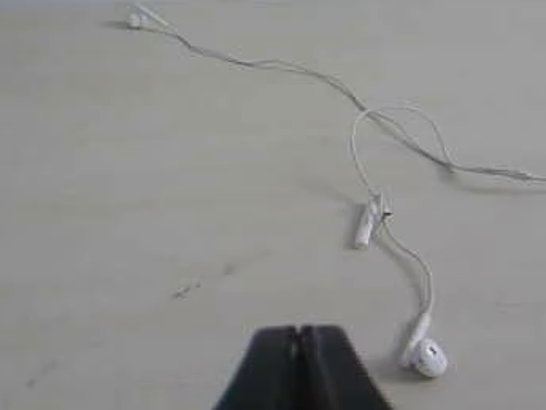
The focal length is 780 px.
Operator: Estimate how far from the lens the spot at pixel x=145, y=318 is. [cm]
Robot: The camera is 37.3 cm from the spot at pixel x=145, y=318.
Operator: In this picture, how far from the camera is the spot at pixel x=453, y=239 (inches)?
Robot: Roughly 16.2 in.
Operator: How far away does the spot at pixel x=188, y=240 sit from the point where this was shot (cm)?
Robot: 41.7 cm from the camera.
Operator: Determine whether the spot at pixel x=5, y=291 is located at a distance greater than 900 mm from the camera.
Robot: No.
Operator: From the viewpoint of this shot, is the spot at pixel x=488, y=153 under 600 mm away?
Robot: Yes.
